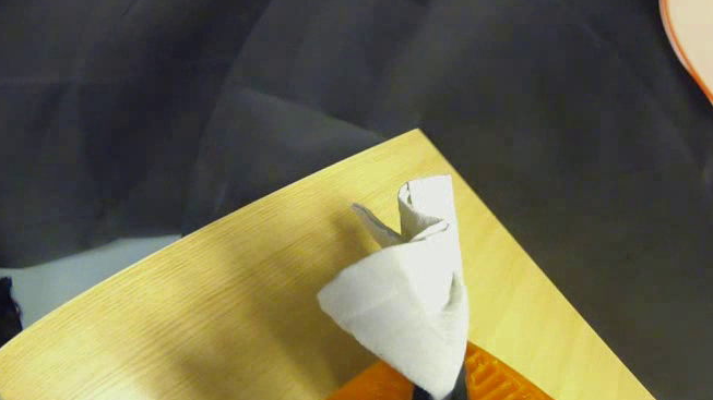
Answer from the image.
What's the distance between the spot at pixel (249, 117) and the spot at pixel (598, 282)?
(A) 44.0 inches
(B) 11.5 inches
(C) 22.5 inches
(C)
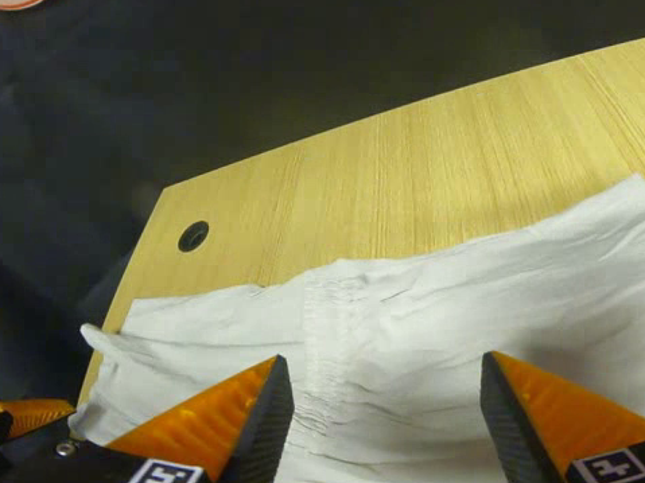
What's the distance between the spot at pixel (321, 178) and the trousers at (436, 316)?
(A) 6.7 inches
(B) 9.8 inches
(B)
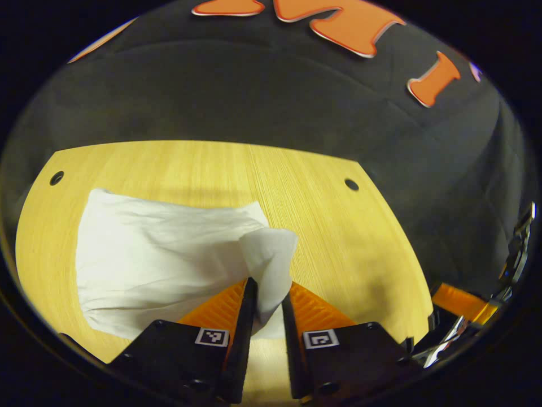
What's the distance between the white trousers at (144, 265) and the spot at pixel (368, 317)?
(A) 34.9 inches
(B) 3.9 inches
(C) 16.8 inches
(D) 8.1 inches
(C)
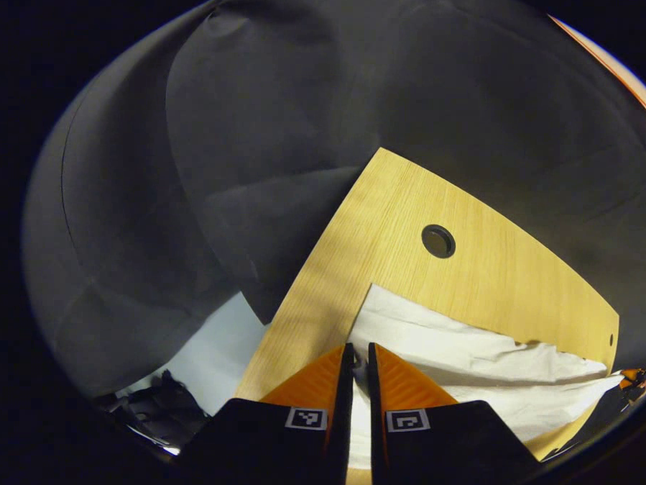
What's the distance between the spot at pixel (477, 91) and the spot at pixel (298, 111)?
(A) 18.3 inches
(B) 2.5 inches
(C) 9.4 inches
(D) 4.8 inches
(C)
